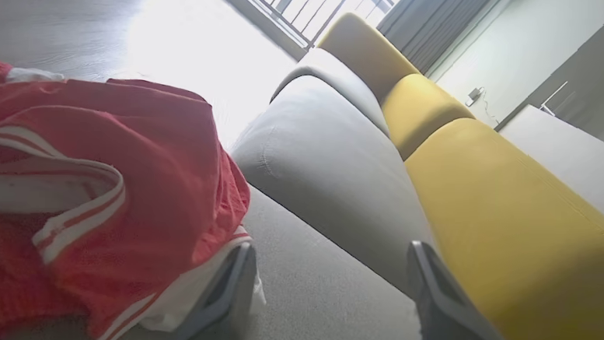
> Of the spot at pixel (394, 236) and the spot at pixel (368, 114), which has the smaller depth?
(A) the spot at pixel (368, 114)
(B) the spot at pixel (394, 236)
B
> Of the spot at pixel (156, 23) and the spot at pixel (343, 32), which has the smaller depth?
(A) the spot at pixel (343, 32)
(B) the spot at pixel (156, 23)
B
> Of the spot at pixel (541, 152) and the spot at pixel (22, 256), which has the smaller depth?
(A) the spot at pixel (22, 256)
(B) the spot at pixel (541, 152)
A
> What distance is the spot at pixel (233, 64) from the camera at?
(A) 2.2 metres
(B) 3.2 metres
A
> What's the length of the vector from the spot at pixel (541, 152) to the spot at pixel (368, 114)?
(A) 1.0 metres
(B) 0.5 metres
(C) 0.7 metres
C
